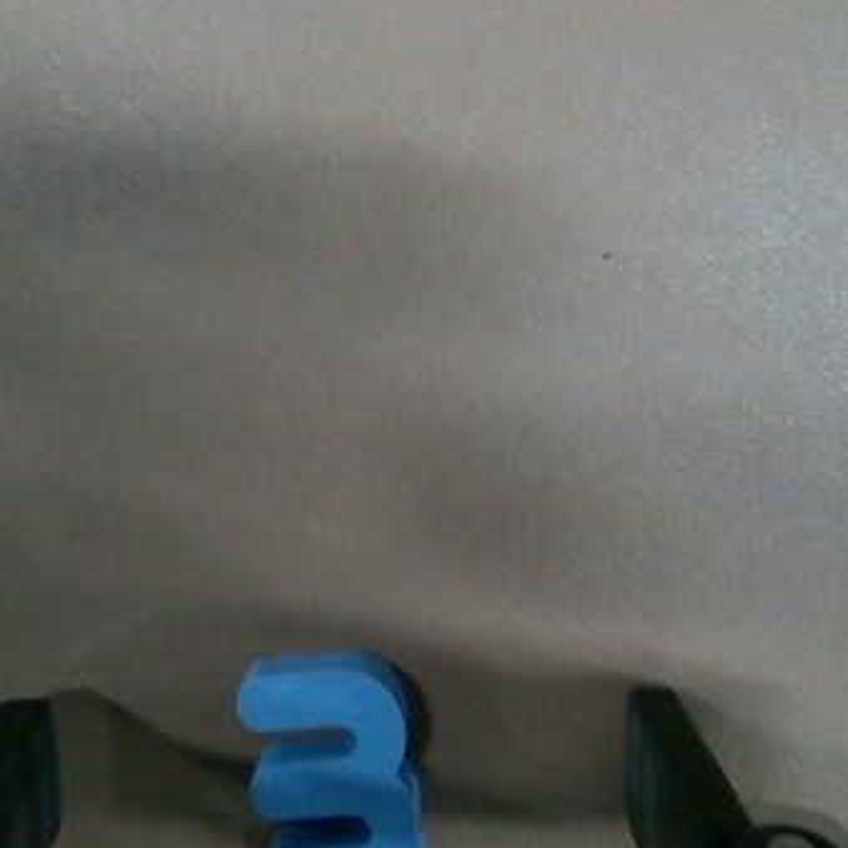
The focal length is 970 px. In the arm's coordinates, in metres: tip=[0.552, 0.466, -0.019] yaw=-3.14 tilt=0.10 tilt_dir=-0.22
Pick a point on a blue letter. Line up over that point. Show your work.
Blue letter: pixel (332, 784)
Going straight down, the gripper lands at: (343, 708)
Gap right in the picture: about 0.002 m
Gap up in the picture: about 0.000 m
Picture right, in the arm's axes = (cos(yaw), sin(yaw)) = (cos(-3.14), sin(-3.14)) = (-1.000, -0.002)
Picture up, in the arm's axes = (-sin(yaw), cos(yaw)) = (0.002, -1.000)
Move = gap right * picture right + gap up * picture up = 0.002 * (-1.000, -0.002) + 0.000 * (0.002, -1.000) = (-0.002, 0.000) m
Goal = tip + move = (0.552, 0.466) + (-0.002, 0.000) = (0.550, 0.466) m
Length of the move = sqrt((-0.002)^2 + 0.000^2) = 0.002 m
Already lined up (within 0.02 m)? 0.002 < 0.02, so yes
